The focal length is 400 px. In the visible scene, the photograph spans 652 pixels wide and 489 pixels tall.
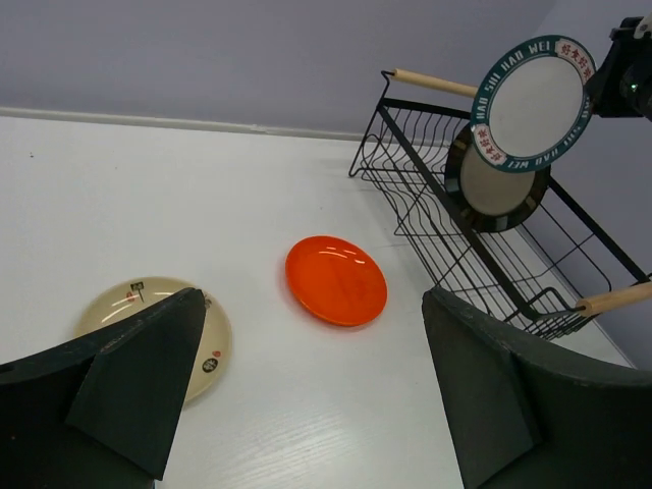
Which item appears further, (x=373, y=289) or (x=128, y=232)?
(x=373, y=289)

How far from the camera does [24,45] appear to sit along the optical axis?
52.2cm

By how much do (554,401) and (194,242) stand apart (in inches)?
19.67

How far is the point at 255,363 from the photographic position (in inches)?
17.28

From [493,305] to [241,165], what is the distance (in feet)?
1.555

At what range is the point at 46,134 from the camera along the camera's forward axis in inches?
21.30

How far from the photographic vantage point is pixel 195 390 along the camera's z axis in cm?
39.0

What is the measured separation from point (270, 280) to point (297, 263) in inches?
1.94

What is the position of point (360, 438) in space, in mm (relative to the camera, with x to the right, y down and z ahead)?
(33, 202, 425)

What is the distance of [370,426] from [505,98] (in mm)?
433

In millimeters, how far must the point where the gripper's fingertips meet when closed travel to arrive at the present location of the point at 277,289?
373

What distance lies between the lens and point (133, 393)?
9.7 cm

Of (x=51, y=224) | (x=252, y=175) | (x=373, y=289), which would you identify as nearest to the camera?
(x=51, y=224)

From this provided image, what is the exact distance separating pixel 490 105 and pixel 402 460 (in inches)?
17.52

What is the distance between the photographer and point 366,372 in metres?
0.485

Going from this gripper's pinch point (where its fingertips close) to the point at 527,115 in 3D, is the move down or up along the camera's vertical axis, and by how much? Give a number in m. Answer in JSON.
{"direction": "up", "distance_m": 0.186}

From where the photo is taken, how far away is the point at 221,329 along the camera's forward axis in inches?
17.41

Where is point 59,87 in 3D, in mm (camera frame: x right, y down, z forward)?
(-393, -238, 574)

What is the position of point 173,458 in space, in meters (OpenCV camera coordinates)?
(-0.139, 0.186, 0.352)

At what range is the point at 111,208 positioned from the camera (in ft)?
1.649

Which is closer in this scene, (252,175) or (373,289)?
(373,289)

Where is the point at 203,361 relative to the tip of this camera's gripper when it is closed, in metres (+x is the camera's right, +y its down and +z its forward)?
(-0.126, 0.100, 0.268)

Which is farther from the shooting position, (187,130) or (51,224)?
(187,130)

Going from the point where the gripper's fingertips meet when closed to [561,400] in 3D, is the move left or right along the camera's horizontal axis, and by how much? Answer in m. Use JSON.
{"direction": "right", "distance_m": 0.043}

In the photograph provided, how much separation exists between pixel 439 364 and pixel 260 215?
19.34 inches

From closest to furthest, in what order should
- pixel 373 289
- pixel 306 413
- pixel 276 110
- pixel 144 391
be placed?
pixel 144 391 < pixel 306 413 < pixel 373 289 < pixel 276 110

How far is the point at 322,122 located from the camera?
2.694 feet
